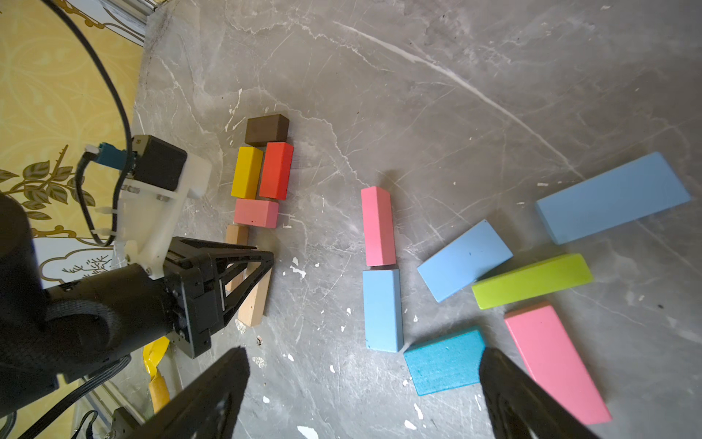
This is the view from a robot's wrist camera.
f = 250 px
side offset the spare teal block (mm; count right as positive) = 61
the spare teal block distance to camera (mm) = 176
